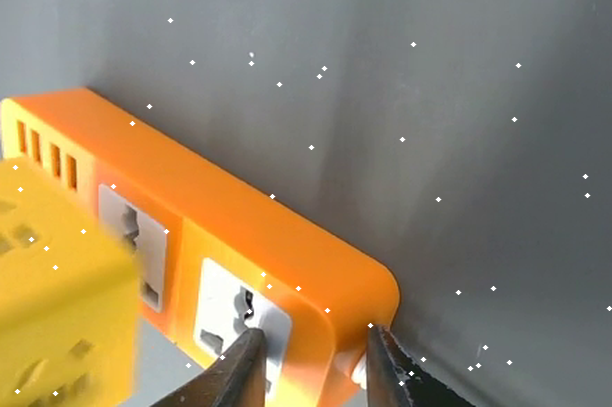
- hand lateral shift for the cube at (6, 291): Left by 6.8 cm
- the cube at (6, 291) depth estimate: 11.8 cm
